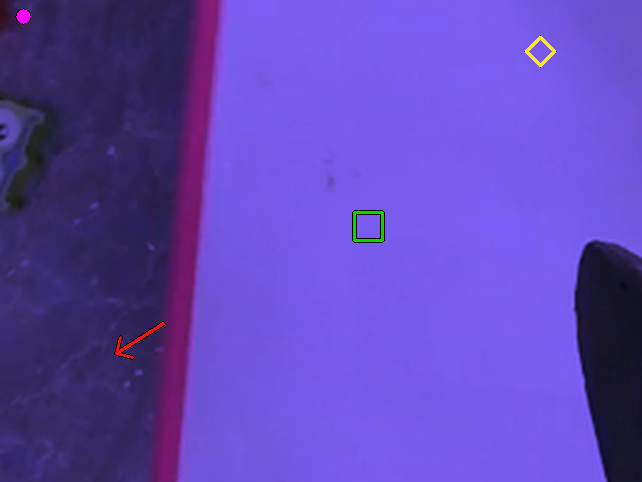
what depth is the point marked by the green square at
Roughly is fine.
12 inches.

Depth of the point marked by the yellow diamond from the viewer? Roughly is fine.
14 inches.

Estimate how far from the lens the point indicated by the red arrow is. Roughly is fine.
19 inches.

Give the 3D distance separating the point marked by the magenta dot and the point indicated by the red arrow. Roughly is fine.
6 inches.

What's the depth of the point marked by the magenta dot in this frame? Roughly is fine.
20 inches.

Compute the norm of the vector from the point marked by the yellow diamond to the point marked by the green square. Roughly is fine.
4 inches.

